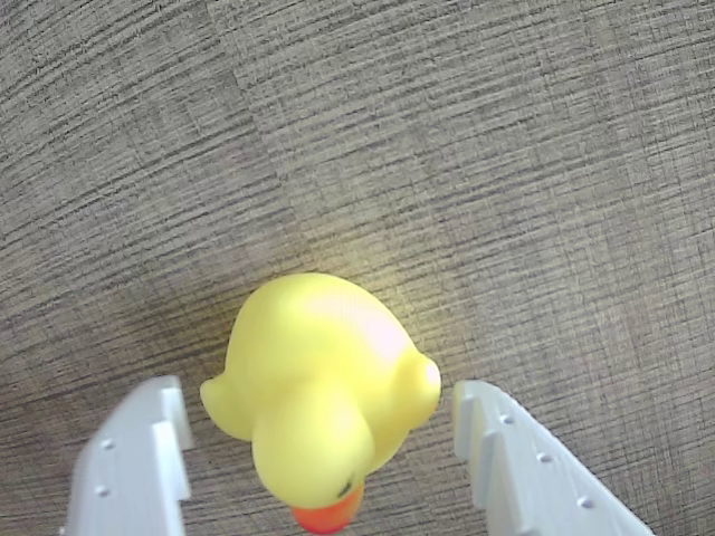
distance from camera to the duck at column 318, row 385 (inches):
3
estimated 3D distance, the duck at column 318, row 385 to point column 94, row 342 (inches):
2
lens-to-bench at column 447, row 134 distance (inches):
4
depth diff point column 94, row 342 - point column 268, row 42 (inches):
1
